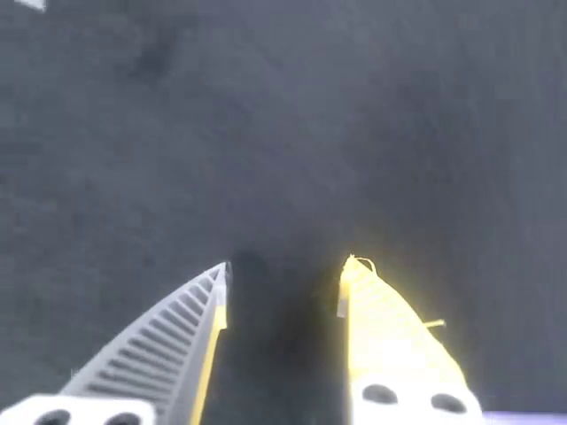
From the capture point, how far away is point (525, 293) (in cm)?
15.3

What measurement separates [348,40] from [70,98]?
8.3 cm

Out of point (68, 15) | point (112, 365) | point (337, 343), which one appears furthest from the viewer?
point (337, 343)

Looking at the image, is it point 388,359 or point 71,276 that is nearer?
point 388,359

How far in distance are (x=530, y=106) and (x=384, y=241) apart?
2.55 inches

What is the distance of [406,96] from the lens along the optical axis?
127mm

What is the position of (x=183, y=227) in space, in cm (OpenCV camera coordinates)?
(-2.9, 0.7, 13.0)

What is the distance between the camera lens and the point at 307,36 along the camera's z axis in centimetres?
11.9

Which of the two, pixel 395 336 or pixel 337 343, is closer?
pixel 395 336

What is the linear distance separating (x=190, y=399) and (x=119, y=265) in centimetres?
6.1

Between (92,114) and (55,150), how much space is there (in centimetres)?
1.5

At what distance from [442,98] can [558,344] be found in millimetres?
114

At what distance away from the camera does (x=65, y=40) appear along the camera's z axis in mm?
111

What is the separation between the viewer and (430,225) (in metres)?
0.141

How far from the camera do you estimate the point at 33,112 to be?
11.5 centimetres

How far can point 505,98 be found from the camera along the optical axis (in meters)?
0.131

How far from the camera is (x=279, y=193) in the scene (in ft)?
0.429

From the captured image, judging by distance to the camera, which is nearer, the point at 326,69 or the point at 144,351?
the point at 144,351

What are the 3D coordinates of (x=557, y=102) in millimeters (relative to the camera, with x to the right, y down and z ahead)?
(94, -35, 134)

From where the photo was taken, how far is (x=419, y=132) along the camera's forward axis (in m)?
0.131

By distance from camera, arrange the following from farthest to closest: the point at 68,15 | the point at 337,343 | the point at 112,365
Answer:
the point at 337,343
the point at 68,15
the point at 112,365

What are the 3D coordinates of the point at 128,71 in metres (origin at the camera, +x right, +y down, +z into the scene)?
(-0.041, -0.039, 0.115)

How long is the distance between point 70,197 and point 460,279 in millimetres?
136
